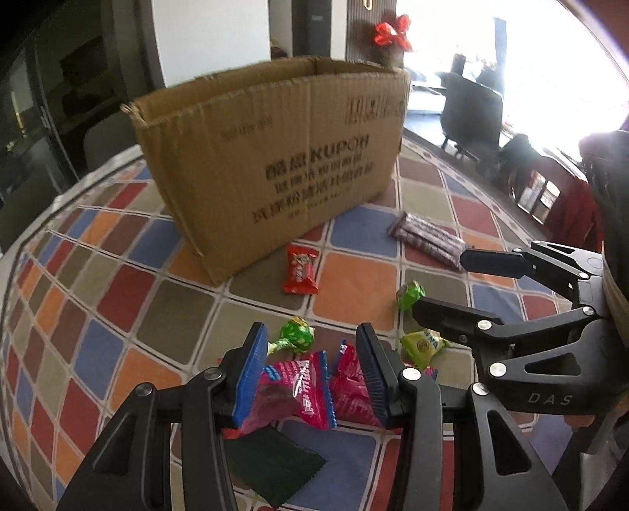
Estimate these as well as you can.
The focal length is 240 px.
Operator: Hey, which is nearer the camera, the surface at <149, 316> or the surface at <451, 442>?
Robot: The nearer one is the surface at <451, 442>.
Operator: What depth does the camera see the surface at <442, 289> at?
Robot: About 20.4 cm from the camera.
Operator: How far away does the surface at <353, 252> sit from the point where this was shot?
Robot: 22.8 cm from the camera.
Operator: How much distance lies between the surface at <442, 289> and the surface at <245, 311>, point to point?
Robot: Roughly 18.0 cm in a straight line.
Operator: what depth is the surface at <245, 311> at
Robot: Somewhere near 19.3 cm.
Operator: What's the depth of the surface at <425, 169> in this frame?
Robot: It's about 32.5 cm away.
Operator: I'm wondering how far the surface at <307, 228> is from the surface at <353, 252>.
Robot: My estimate is 5.0 cm.
